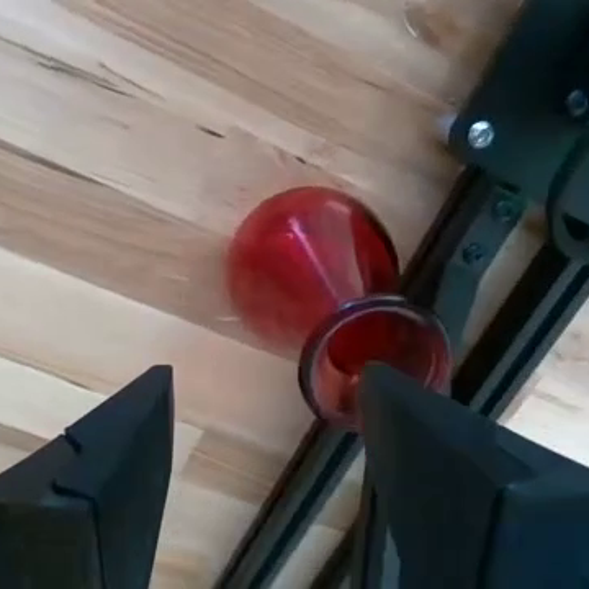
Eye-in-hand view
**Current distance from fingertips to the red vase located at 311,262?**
approximately 3.8 in

